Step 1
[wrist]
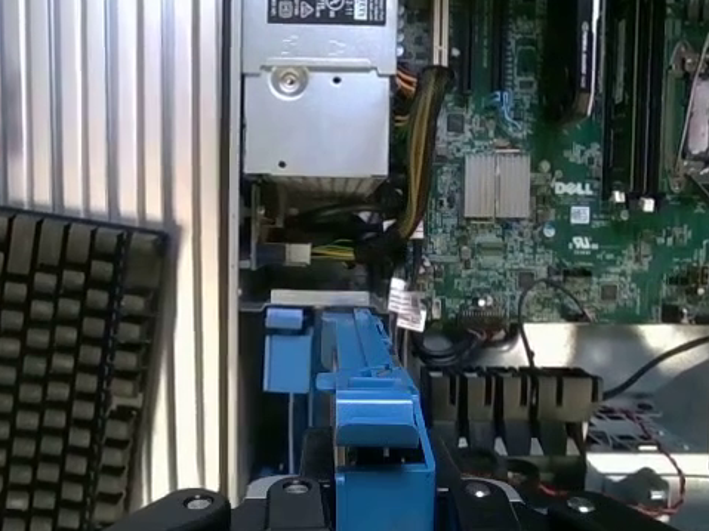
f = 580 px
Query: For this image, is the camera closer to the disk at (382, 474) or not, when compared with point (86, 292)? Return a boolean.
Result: true
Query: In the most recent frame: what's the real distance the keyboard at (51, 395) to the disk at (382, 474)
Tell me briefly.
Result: Just about 13.7 inches.
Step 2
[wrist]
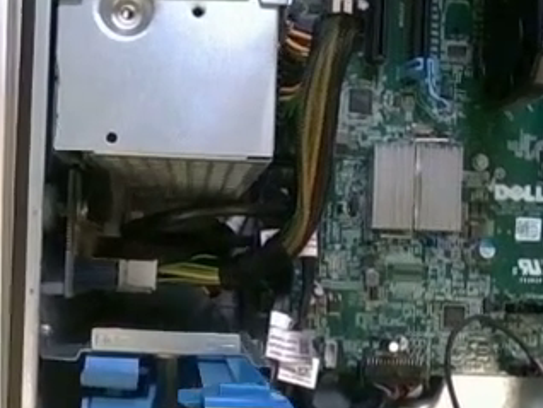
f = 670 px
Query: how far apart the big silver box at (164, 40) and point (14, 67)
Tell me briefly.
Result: Looks like 7.7 inches.
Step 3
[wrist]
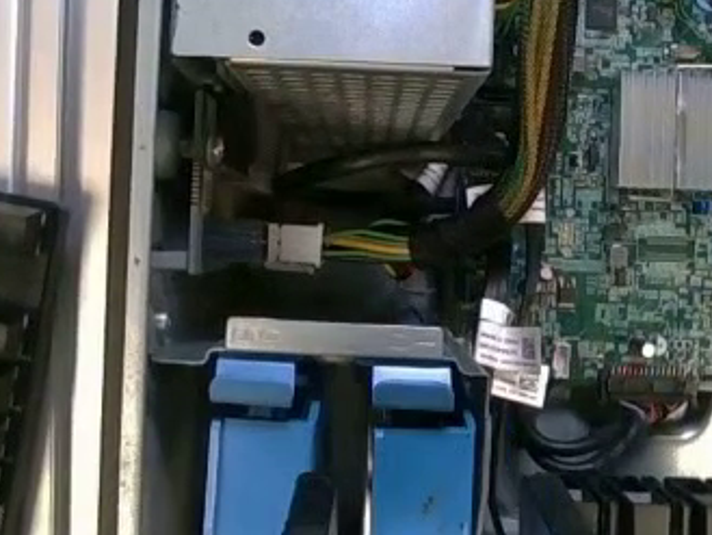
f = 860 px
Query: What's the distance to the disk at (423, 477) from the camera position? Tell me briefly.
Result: Roughly 6.9 inches.
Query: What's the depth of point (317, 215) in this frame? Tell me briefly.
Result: Depth: 10.2 inches.
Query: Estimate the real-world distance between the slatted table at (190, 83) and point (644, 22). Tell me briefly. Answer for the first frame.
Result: ~12.3 inches
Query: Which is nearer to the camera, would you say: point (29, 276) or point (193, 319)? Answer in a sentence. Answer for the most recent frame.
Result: Point (193, 319) is closer to the camera.
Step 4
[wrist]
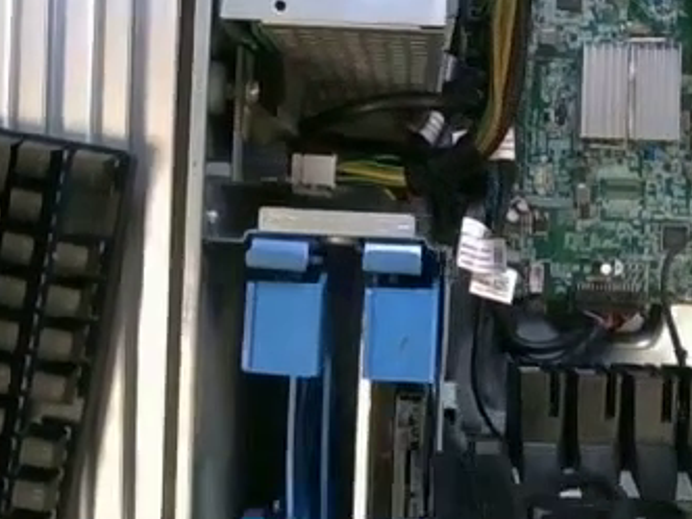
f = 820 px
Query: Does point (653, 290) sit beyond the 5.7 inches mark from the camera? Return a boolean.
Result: true
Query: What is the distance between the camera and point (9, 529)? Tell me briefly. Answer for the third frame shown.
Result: Maybe 12.9 inches.
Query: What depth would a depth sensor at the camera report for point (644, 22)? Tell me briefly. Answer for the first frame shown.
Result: About 15.4 inches from the camera.
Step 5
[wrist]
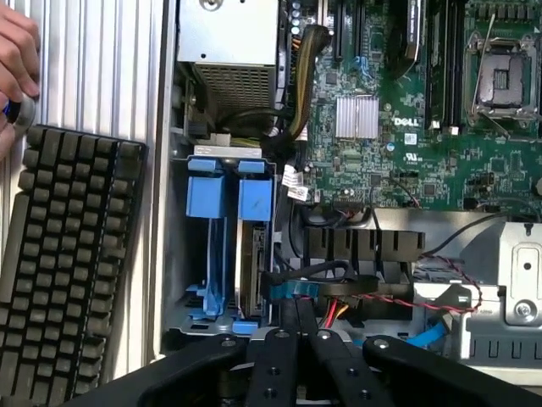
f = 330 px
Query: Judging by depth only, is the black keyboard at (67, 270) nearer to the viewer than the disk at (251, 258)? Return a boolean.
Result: false
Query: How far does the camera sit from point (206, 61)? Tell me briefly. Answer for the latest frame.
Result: Approximately 8.3 inches.
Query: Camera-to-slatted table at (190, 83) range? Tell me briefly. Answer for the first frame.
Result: Somewhere near 16.3 inches.
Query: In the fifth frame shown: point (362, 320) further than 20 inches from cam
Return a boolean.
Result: false
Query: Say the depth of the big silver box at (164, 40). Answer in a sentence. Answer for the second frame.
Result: It's about 7.6 inches away.
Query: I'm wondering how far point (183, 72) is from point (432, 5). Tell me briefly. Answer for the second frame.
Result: Close to 8.1 inches.
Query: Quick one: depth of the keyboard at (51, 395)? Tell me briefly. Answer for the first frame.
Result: Maybe 15.2 inches.
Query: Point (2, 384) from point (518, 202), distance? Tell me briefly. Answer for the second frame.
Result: roughly 11.2 inches
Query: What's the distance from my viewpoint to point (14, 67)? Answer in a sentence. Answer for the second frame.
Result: It's roughly 14.0 inches from the lens.
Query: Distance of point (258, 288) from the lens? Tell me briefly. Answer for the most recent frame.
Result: Maybe 8.8 inches.
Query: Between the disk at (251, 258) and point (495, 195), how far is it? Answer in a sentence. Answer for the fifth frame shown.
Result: That's roughly 11.5 inches.
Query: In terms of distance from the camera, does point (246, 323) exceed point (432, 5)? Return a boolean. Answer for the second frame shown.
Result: false
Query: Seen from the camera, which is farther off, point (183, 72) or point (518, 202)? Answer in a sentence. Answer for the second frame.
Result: It's point (518, 202).
